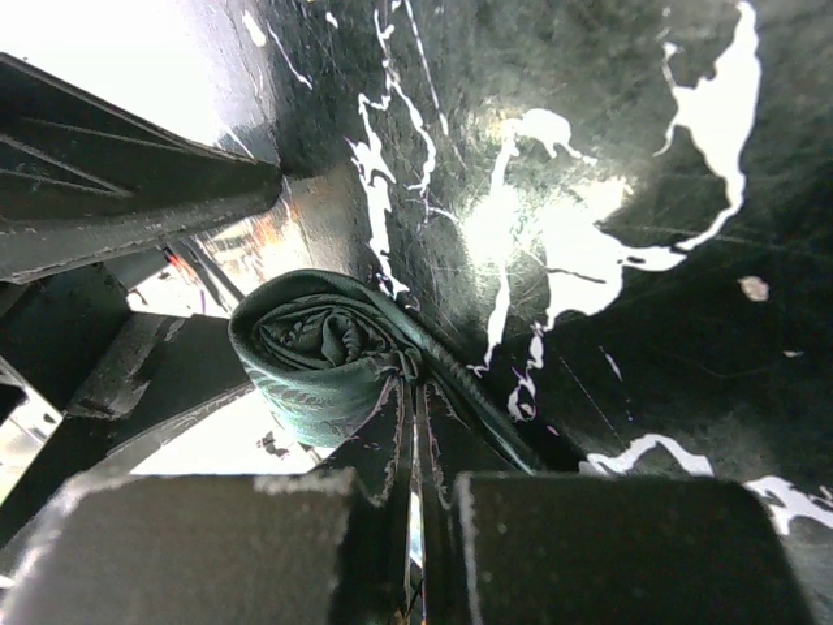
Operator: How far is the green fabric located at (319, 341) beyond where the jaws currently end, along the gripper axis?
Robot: 0.2 inches
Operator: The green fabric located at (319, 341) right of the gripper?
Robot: Nope
